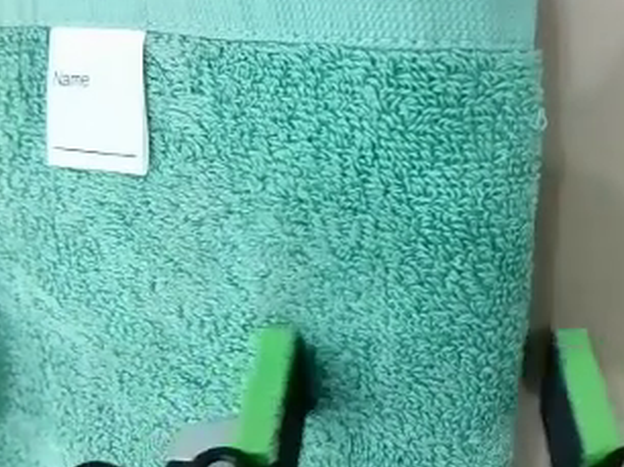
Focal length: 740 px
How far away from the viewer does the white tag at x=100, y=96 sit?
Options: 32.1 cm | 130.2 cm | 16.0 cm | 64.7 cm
16.0 cm
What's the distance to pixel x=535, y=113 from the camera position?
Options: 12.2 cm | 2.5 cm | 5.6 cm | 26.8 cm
12.2 cm
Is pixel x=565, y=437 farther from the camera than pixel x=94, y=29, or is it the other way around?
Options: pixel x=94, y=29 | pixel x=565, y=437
pixel x=94, y=29
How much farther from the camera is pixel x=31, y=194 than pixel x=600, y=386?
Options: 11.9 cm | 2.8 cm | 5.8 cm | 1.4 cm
5.8 cm
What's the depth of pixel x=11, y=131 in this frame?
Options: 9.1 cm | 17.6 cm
17.6 cm
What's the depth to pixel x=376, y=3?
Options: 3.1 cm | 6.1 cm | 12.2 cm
12.2 cm
